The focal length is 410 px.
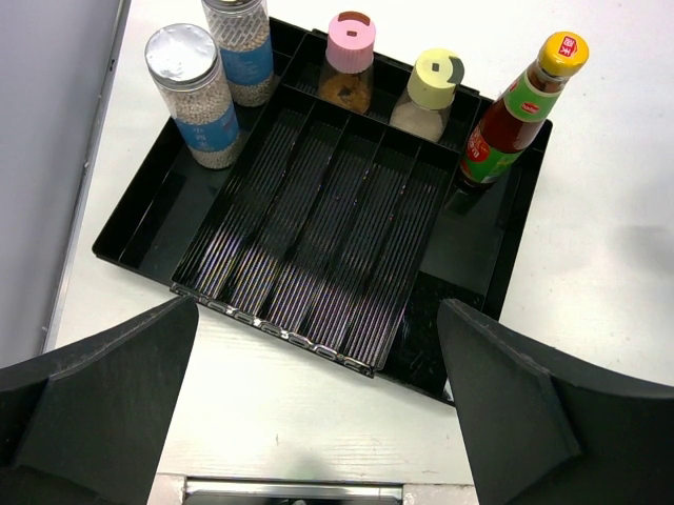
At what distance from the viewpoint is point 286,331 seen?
370 mm

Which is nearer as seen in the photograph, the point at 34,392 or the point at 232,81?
the point at 34,392

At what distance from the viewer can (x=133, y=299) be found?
0.42 m

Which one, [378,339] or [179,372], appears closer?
[179,372]

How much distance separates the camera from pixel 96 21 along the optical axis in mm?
516

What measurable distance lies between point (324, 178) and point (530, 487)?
395 millimetres

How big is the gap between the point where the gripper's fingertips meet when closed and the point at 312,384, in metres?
0.28

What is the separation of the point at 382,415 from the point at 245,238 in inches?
8.83

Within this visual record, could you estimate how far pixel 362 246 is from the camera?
0.43 m

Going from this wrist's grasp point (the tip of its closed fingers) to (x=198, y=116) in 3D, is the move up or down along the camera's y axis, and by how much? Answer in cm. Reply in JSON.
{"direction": "up", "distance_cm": 14.6}

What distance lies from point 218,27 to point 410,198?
0.25 m

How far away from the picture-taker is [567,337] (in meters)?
0.43

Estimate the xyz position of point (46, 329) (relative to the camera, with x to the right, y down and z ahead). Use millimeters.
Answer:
(-316, 78, 450)

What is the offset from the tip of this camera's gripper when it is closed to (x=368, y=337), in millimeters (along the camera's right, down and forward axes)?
(40, 59, 254)

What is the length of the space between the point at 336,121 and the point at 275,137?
7.1 cm

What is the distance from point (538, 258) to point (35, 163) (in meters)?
0.55

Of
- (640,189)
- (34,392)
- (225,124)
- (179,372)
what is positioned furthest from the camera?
(640,189)

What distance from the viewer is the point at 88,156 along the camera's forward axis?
51.3 cm

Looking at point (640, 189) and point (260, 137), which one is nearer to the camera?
point (260, 137)

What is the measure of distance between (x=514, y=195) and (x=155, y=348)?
17.69 inches

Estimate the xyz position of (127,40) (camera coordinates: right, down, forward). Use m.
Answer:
(-0.255, -0.273, 0.507)

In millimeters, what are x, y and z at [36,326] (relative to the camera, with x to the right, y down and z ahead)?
(-322, 73, 442)

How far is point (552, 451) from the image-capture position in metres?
0.07

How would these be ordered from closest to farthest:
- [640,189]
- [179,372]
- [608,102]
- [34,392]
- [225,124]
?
[34,392] < [179,372] < [225,124] < [640,189] < [608,102]

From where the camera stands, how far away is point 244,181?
44.5 centimetres

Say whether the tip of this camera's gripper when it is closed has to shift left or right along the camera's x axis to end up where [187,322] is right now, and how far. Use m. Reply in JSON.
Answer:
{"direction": "left", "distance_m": 0.045}

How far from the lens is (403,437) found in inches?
15.58
